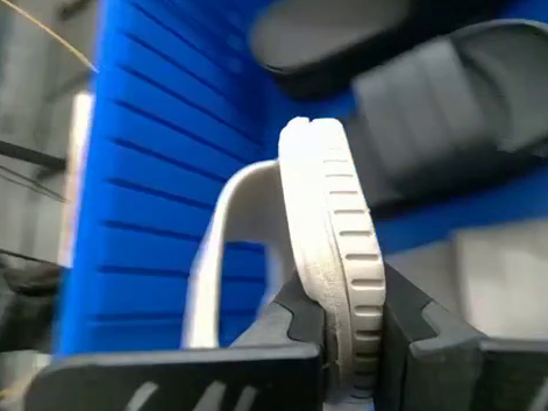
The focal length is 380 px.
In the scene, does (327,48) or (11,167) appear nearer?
(327,48)

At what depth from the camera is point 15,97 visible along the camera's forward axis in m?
3.077

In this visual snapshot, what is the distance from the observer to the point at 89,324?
0.825ft

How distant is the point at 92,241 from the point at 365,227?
0.769ft

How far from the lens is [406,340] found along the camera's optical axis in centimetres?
6.3

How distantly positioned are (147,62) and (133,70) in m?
0.018

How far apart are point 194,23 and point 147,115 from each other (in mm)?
130

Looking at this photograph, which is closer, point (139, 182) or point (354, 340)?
point (354, 340)

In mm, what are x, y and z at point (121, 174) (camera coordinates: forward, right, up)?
(296, -114, 24)

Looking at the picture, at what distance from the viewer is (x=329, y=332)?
78 mm

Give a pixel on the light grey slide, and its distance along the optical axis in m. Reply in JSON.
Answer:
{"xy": [325, 276], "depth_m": 0.080}

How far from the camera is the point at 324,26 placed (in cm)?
30.0

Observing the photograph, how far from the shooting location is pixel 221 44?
41.5cm

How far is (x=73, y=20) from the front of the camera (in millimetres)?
2922

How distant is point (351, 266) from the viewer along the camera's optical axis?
8.0cm

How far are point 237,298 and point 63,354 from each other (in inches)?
5.36

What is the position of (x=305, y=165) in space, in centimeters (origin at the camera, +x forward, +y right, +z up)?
(9.6, 0.8, 1.0)

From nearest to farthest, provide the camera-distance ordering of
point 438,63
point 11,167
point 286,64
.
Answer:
1. point 438,63
2. point 286,64
3. point 11,167
